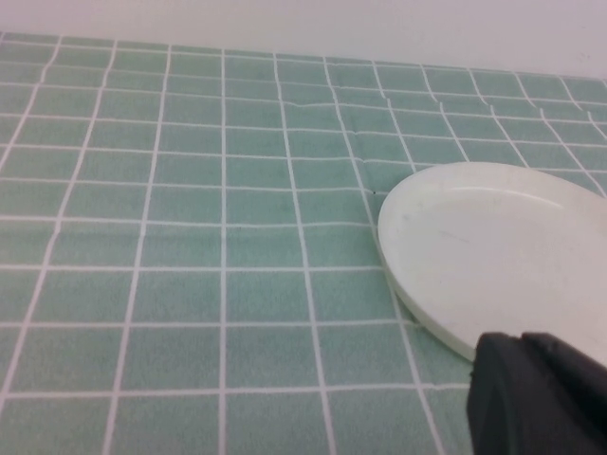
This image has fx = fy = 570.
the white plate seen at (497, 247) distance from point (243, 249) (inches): 6.8
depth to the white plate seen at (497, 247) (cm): 39.0
